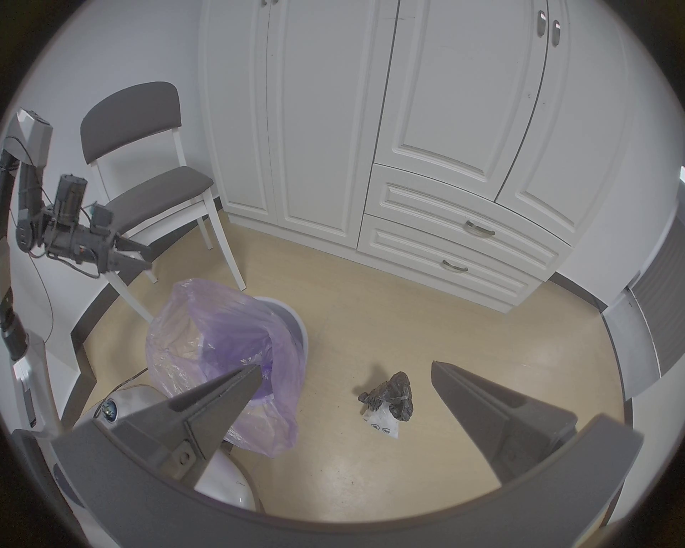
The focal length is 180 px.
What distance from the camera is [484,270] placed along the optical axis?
0.61 metres

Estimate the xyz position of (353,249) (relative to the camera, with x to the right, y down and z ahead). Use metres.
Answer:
(0.049, -0.109, 0.808)

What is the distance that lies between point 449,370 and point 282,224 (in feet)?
2.91

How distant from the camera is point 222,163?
70.0 centimetres

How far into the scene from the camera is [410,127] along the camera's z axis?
413 millimetres

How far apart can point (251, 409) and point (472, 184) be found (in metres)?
0.75

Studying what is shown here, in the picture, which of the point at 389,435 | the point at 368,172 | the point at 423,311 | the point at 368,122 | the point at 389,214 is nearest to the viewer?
the point at 389,435

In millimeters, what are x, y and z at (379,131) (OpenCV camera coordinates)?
(108, -416, 451)

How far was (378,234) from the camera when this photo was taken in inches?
27.53

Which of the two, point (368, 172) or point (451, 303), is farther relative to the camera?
point (451, 303)

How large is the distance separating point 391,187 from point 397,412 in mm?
625

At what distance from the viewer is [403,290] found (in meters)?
0.77

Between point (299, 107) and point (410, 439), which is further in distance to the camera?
point (299, 107)

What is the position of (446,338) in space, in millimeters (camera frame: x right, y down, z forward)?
(396, 242, 625)

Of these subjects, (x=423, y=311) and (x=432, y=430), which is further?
(x=423, y=311)

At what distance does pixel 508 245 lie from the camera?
1.668 ft

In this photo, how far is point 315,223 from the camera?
2.549 feet

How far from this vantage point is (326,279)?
2.541 feet

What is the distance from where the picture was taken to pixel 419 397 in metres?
0.48

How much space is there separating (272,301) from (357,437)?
42.5 cm

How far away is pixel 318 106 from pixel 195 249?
2.928 ft

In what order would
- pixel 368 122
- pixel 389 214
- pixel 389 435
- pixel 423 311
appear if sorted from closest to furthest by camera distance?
pixel 389 435
pixel 368 122
pixel 389 214
pixel 423 311

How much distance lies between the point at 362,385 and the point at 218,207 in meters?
1.33
